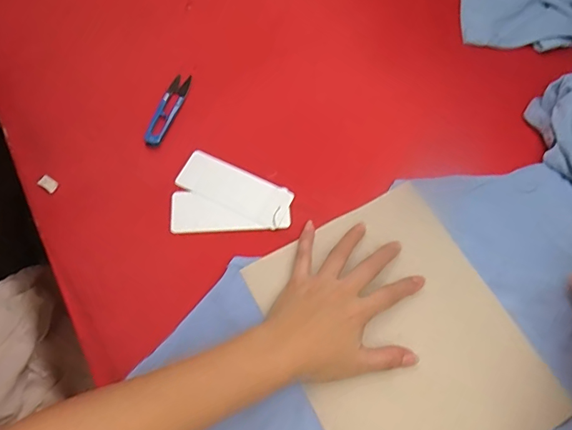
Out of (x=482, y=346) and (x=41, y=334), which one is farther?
(x=41, y=334)

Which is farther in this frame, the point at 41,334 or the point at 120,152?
the point at 41,334

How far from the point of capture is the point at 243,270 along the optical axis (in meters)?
0.44

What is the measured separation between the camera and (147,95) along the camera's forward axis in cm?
50.9

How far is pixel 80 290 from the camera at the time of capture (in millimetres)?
432

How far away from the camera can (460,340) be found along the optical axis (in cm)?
41.2

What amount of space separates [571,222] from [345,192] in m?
0.23

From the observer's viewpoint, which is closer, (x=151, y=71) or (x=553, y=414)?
(x=553, y=414)

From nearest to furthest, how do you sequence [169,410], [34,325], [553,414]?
[169,410] → [553,414] → [34,325]

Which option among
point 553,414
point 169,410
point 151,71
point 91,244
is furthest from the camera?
point 151,71

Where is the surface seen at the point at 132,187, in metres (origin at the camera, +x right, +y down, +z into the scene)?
(-0.160, -0.029, 0.471)

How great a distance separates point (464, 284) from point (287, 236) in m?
0.18

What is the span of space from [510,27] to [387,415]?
491 millimetres

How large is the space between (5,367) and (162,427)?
356mm

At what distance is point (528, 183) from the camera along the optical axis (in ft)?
1.59

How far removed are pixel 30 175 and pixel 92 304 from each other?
6.01 inches

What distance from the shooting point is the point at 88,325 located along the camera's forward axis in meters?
0.42

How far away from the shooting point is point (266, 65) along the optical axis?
1.824 feet

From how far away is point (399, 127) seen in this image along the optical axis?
574mm

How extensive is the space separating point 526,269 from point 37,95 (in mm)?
536

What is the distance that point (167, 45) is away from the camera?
0.54 metres

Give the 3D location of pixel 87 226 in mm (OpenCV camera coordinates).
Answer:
(-200, 12, 456)

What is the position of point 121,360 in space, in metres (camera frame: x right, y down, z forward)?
(-0.145, 0.128, 0.399)
